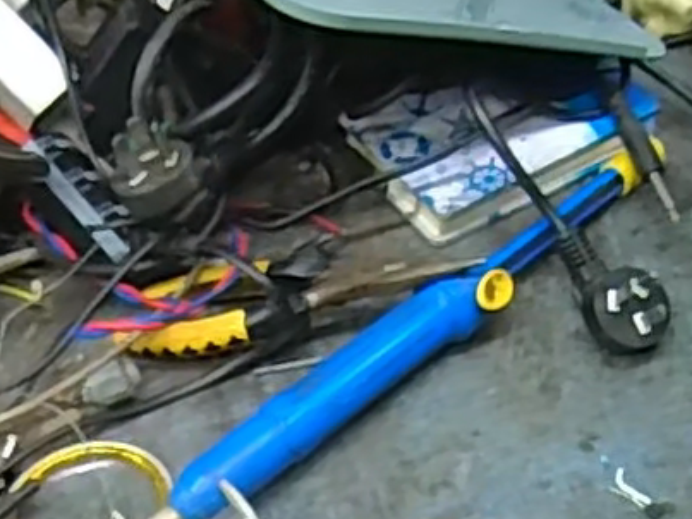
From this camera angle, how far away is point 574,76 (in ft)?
1.949

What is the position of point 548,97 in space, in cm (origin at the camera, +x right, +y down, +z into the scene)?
(10.8, -8.6, 59.8)

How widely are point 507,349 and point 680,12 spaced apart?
0.875ft

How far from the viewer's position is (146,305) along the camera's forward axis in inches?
20.51

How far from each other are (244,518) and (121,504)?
0.077 metres

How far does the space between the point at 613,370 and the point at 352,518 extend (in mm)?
138

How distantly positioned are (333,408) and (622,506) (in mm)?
125

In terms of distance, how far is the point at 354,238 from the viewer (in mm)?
570

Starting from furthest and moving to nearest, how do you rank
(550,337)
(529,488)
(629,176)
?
(629,176) > (550,337) > (529,488)

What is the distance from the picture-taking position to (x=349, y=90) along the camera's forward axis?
607mm

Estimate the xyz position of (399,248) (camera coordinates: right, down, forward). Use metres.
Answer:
(0.027, -0.006, 0.566)

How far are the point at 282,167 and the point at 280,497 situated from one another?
21.3cm

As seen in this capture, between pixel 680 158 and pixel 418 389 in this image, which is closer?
pixel 418 389

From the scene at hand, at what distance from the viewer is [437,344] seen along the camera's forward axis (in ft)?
1.624

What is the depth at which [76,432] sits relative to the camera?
494mm

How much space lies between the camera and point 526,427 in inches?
18.89

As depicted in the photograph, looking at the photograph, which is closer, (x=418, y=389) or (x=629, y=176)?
(x=418, y=389)

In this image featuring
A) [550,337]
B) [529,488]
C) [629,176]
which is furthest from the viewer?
[629,176]

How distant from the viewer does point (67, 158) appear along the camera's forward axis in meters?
0.558

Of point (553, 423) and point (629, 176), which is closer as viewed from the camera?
point (553, 423)

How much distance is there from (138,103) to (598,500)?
0.852 ft

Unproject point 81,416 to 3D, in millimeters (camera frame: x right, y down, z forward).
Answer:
(-117, 70, 499)

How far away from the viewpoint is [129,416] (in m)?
0.501
